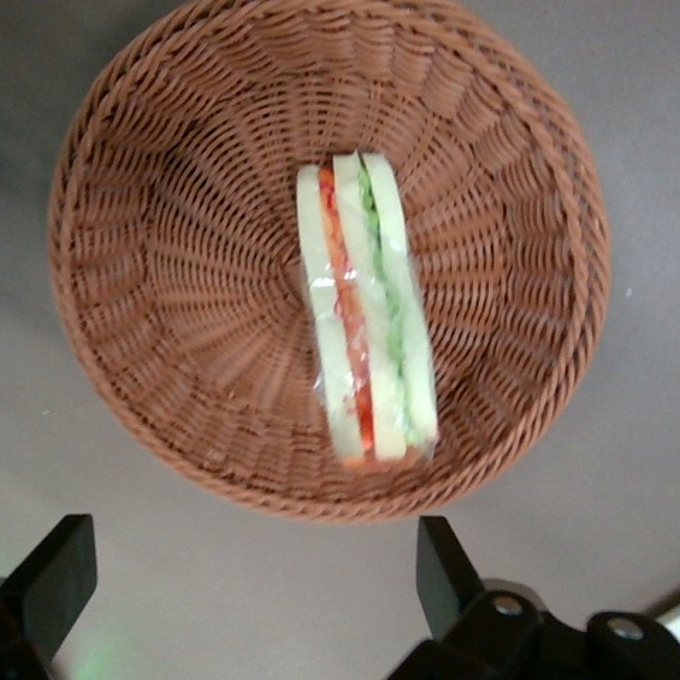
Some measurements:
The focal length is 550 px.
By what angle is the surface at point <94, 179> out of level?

60 deg.

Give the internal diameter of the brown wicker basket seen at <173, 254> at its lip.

27.3 centimeters.

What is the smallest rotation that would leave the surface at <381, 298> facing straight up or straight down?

46 deg.

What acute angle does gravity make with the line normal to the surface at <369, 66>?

62 deg.

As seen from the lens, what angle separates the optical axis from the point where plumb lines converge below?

25 deg.

